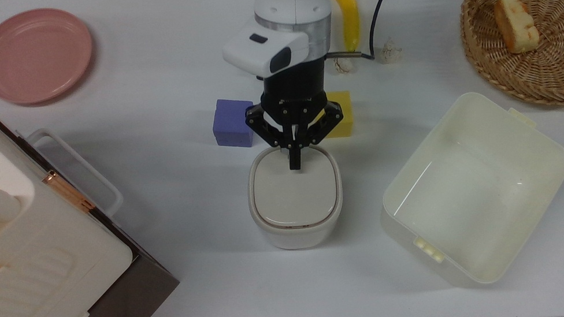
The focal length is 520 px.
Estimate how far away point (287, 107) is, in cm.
64.3
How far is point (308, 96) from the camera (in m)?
0.612
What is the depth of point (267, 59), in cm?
53.1
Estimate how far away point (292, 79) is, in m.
0.594
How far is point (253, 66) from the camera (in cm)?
53.3
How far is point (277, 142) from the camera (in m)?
0.672
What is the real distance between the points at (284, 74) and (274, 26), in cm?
6.1
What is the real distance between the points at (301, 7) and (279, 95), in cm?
11.5
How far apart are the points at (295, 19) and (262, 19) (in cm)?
4.0
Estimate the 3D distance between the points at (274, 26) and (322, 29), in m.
0.054
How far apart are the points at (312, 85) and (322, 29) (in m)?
0.071
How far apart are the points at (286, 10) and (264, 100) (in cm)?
13.7
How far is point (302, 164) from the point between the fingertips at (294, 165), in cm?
1.5
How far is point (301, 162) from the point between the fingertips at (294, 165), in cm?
1.6
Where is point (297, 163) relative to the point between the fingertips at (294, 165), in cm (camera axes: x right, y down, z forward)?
0.6, -0.5, -1.6
